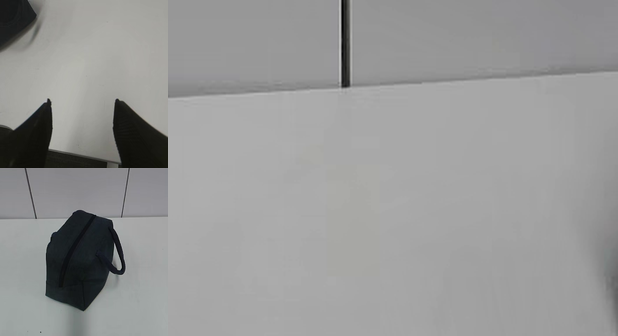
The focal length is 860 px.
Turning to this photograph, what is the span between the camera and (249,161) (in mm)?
606

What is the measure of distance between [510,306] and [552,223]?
0.269ft

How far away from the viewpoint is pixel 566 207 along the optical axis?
1.878 feet

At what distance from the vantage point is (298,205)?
1.870 feet

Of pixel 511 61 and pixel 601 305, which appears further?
pixel 511 61

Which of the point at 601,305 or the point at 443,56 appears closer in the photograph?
the point at 601,305

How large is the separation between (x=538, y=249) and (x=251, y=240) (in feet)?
0.595

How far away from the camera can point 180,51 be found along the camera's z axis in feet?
2.240

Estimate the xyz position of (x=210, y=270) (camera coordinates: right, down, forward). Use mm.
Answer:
(-111, 62, 520)

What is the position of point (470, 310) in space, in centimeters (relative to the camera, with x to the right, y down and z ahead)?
(4.5, 8.3, 49.8)

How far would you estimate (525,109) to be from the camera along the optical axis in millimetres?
663

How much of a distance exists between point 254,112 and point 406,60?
139 millimetres

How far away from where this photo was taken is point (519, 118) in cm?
65.3

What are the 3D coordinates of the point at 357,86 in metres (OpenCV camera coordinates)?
(-0.028, -0.065, 0.692)

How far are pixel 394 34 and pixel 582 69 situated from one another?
0.167 metres

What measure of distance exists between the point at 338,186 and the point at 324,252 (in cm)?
6.7

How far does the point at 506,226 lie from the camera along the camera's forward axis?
556 millimetres

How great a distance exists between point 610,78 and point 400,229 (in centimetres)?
25.3

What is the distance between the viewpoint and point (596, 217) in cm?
56.5

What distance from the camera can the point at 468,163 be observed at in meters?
0.608
